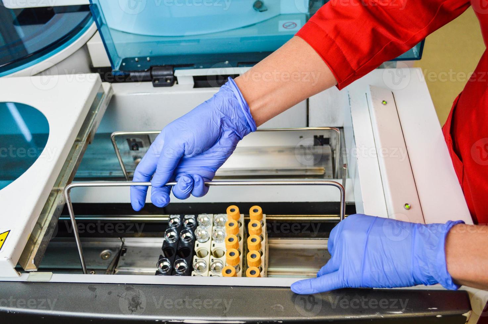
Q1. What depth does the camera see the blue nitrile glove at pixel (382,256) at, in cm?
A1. Looks like 65.0 cm.

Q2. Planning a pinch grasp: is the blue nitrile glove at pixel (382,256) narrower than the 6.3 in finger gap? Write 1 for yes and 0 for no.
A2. 1

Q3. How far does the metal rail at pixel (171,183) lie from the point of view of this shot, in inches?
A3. It's roughly 29.1 in from the lens.

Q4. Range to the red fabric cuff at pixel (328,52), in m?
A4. Depth: 0.752 m.

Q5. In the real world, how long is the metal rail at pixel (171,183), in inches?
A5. Approximately 13.3 in.

